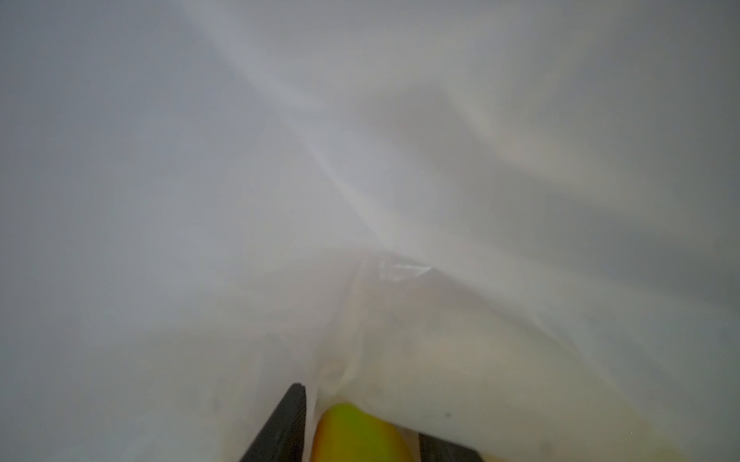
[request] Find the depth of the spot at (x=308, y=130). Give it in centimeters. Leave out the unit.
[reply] 13.2
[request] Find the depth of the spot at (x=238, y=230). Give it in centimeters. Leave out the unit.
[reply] 13.3
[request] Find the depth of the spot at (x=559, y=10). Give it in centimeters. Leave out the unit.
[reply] 10.9
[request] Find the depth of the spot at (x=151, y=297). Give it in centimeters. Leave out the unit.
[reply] 14.0
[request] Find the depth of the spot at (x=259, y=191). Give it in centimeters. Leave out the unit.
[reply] 13.4
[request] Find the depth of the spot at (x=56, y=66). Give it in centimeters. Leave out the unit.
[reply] 18.0
